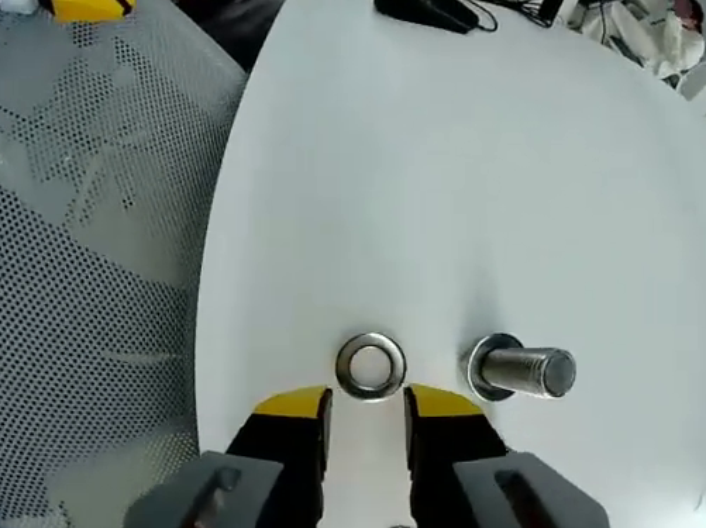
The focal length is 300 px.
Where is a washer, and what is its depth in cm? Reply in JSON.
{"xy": [369, 393], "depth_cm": 14.1}
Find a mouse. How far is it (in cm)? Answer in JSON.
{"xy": [419, 4], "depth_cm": 21.8}
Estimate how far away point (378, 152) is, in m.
0.187
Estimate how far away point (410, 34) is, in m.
0.233
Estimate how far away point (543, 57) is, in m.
0.231
